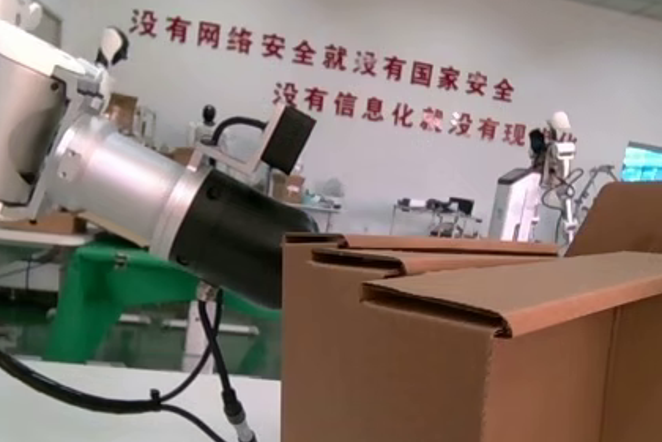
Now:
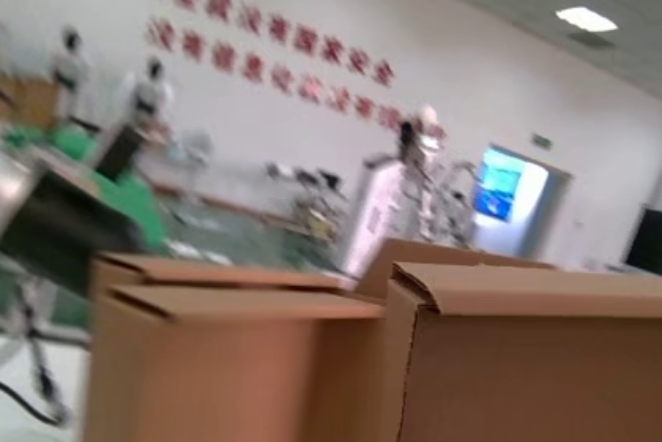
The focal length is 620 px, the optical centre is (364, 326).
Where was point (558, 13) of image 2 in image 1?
out of view
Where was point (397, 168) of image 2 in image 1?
[535, 179]
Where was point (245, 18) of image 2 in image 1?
[361, 65]
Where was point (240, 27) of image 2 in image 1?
[358, 74]
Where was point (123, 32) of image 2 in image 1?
[253, 100]
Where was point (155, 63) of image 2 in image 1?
hidden
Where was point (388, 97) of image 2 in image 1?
[511, 113]
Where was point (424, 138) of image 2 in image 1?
[560, 145]
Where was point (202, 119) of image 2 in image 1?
[332, 167]
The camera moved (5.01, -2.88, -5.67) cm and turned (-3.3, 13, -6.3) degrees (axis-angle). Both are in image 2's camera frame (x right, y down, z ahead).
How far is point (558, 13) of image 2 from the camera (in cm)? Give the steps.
In image 1: out of view, so can't triangulate
Depth by eye: about 427.7 cm
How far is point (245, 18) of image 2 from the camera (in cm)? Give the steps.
In image 1: (361, 65)
Lens distortion: small
Without the rotation = (361, 65) rotated by (3.3, -13, 6.3) degrees = (249, 9)
Shift in y = 9 - 18 = -9 px, too small to triangulate
Depth by eye: about 407.2 cm
